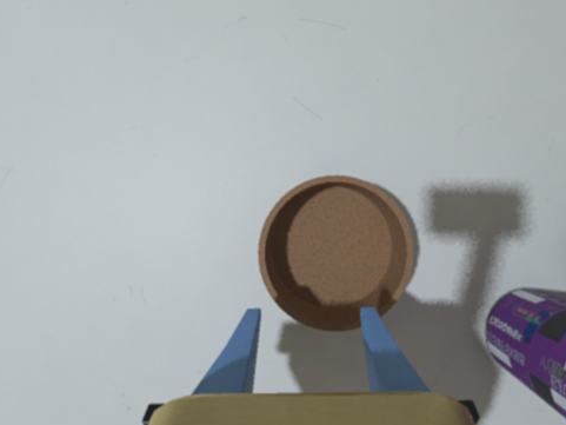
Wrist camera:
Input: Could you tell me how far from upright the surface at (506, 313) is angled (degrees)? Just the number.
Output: 0
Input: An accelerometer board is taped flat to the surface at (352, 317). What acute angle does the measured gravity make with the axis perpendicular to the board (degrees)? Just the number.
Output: 88
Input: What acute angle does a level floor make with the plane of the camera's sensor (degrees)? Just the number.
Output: 4
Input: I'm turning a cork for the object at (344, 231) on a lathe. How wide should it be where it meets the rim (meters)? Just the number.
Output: 0.076
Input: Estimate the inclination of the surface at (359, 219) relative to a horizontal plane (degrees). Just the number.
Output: 0
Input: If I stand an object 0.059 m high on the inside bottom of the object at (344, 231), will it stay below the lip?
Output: Nope.
